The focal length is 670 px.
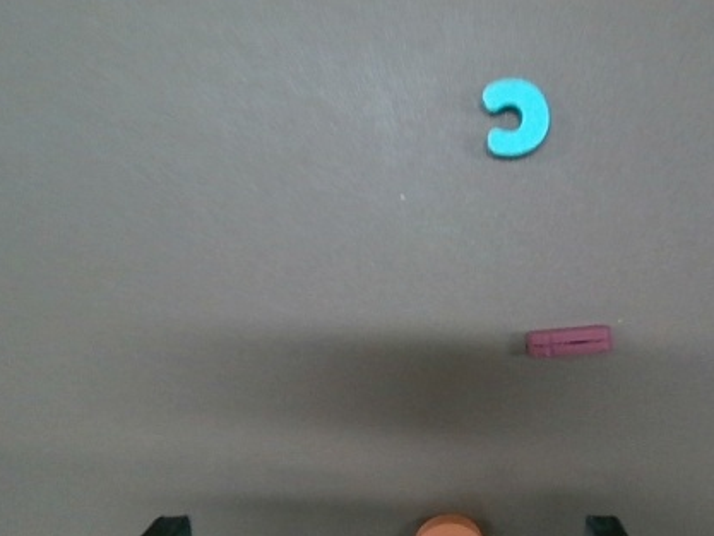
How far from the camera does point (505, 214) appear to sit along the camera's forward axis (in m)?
0.223

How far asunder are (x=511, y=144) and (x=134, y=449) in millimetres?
165

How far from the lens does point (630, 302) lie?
0.722 ft

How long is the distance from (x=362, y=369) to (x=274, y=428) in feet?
0.121

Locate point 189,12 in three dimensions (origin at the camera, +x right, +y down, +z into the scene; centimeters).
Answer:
(-5.5, -8.5, 22.9)

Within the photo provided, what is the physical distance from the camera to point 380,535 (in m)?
0.231

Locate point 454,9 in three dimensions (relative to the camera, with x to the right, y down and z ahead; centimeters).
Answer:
(3.3, -8.6, 22.1)

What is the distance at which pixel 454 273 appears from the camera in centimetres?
22.5

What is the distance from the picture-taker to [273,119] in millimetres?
228

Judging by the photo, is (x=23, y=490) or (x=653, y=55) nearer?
(x=653, y=55)

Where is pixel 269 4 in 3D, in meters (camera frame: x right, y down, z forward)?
(-0.028, -0.088, 0.226)

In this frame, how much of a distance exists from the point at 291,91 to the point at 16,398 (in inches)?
5.57

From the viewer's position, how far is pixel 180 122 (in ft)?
0.758

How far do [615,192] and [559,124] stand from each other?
3.0 centimetres

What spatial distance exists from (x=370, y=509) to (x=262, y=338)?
0.071m

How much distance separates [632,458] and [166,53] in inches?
8.31

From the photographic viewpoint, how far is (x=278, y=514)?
9.22 inches

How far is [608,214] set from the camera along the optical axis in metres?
0.219

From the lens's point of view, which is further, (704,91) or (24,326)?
(24,326)

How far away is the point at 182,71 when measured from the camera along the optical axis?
0.755ft
